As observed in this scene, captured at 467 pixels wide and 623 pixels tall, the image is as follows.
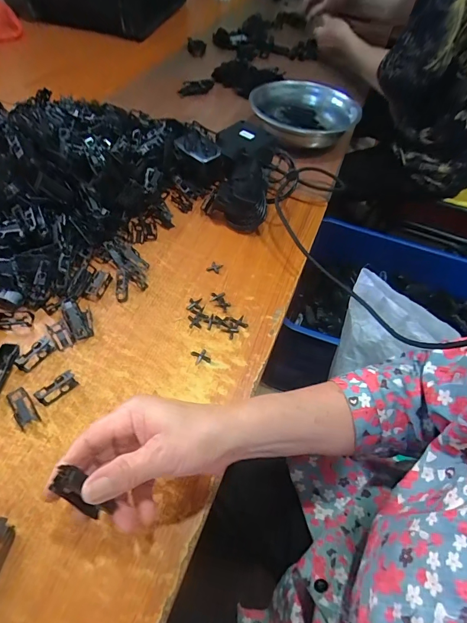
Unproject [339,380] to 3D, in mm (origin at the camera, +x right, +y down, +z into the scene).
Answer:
(101, 66, 349)

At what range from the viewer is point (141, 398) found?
28.8 centimetres

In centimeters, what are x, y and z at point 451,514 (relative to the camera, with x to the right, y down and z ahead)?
(13.8, 12.8, 23.0)

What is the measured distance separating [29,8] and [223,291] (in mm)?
1153

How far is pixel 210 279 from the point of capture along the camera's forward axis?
484 mm

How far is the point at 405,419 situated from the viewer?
33.5 cm

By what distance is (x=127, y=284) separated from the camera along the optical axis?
463mm

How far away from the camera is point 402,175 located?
94.7 centimetres

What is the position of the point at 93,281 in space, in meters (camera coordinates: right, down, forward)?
(-0.178, -0.038, 0.461)

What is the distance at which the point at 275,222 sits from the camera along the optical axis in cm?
56.4

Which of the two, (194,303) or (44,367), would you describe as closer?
(44,367)

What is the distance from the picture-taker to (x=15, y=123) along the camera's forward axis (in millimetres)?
476

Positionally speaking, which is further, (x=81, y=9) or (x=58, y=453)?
(x=81, y=9)

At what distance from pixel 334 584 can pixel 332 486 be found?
10.1cm

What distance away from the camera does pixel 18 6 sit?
103.2 cm

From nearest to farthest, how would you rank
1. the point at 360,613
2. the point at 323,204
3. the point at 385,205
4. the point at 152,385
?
the point at 360,613
the point at 152,385
the point at 323,204
the point at 385,205

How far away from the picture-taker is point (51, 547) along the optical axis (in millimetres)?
300

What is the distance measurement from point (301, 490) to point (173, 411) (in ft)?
0.738

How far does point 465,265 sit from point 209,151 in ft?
2.791

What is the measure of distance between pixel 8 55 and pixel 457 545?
4.393 feet

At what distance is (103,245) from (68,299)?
0.095m

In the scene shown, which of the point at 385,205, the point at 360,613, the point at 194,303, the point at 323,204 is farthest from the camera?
the point at 385,205
